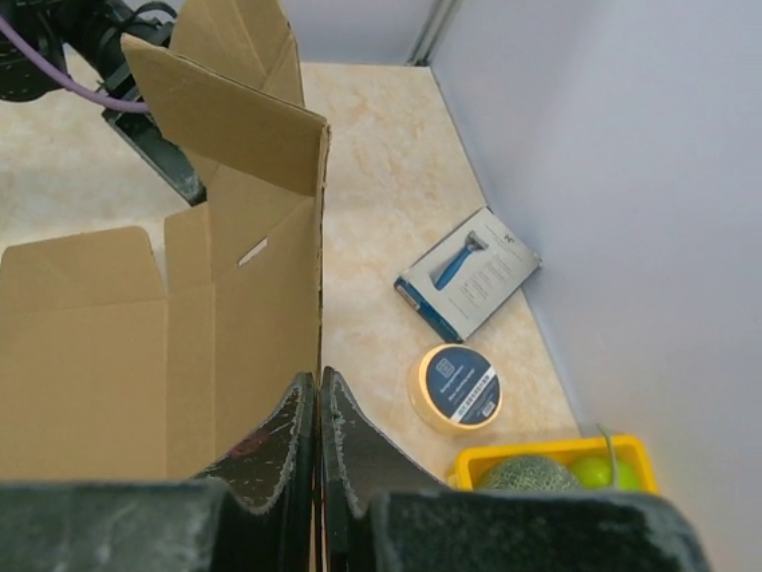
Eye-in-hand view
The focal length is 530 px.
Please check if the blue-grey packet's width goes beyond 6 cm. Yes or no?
yes
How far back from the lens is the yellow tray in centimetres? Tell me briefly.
Estimated at 58.1 cm.
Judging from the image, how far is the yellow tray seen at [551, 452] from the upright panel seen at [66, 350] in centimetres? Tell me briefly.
It's about 50.8 cm.
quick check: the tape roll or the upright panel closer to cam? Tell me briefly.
Pretty sure it's the upright panel.
